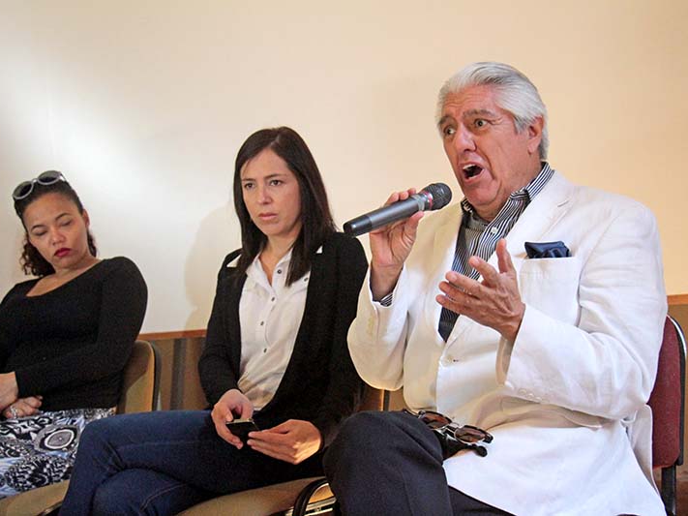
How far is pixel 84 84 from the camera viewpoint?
3.07 meters

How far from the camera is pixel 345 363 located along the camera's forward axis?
1.98 meters

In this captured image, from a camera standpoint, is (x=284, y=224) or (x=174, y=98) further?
(x=174, y=98)

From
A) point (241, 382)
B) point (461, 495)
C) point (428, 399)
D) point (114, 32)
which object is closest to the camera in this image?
point (461, 495)

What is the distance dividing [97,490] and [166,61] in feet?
5.53

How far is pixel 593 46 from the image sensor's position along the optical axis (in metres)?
2.33

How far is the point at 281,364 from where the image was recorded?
6.84 ft

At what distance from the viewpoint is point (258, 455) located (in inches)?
73.4

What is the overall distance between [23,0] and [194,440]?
205 centimetres

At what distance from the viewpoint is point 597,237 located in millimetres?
1569

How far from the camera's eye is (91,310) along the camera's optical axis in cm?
247

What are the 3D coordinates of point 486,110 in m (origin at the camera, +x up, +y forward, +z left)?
(0.30, 1.75, -0.29)

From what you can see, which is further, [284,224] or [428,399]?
[284,224]

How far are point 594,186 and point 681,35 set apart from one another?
45 centimetres

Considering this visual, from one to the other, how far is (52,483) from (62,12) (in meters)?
1.77

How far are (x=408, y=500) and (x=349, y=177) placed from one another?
60.3 inches

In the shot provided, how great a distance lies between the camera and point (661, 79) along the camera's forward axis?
2.25m

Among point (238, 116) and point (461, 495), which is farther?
point (238, 116)

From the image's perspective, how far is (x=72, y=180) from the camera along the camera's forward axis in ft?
10.1

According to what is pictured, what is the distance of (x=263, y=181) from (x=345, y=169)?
0.52 m

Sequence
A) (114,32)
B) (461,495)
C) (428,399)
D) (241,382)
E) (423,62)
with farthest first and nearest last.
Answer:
(114,32) > (423,62) > (241,382) > (428,399) > (461,495)

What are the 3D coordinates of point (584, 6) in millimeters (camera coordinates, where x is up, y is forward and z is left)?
(696, 2358, -667)

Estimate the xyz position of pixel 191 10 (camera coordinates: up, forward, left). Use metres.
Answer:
(0.86, 2.96, 0.53)
